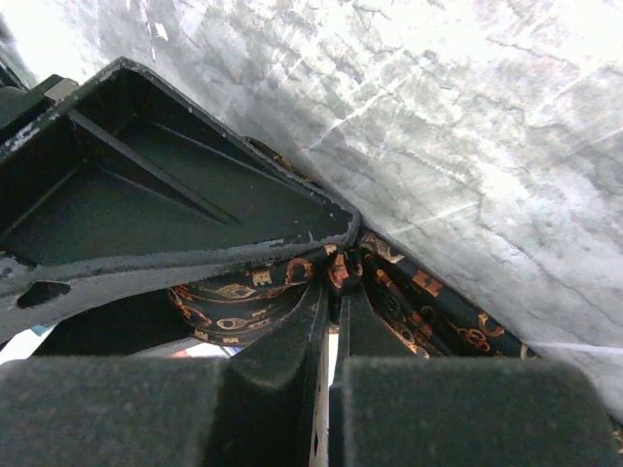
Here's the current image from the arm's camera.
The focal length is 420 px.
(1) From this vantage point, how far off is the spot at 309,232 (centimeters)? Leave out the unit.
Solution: 12
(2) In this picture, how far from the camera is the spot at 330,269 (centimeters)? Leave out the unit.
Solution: 13
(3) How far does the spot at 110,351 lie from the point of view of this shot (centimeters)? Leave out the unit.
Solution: 15
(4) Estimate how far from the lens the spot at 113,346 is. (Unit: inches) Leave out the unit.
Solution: 6
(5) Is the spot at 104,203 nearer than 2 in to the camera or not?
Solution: no
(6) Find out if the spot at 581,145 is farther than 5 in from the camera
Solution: no
